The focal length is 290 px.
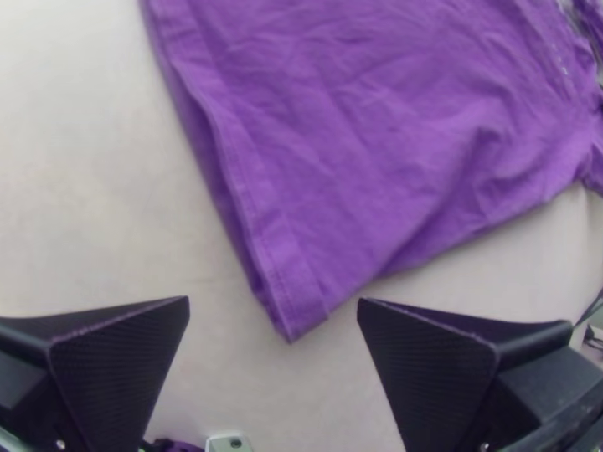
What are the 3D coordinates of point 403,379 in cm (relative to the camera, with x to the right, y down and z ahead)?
(3.3, 4.7, 7.7)

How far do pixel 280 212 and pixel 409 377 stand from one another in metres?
0.10

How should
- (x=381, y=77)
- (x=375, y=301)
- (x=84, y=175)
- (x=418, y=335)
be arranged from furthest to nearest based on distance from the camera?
(x=381, y=77), (x=84, y=175), (x=375, y=301), (x=418, y=335)

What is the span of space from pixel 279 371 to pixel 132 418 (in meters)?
0.11

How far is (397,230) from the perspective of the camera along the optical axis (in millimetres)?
158

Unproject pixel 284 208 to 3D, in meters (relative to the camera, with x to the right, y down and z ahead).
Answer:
(-0.009, -0.009, 0.147)

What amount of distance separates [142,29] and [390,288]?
0.22m

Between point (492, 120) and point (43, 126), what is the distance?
30.4 centimetres

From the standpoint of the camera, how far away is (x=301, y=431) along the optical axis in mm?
165

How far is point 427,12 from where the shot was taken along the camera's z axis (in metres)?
0.16

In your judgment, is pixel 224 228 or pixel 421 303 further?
pixel 421 303

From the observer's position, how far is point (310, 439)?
0.551 feet

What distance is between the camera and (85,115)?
0.390 feet

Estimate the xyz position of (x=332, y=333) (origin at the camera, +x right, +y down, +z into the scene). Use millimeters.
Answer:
(20, 63, 162)

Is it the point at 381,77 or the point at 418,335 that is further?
the point at 381,77

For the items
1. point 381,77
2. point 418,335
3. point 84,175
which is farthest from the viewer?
point 381,77

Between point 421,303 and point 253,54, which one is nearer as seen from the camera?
point 253,54

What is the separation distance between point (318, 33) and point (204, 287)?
0.527ft

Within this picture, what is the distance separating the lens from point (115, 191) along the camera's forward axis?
5.04 inches

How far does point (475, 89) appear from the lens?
0.574 ft

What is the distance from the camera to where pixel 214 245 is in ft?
0.47

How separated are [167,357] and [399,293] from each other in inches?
5.43

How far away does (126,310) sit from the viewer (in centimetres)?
6.4
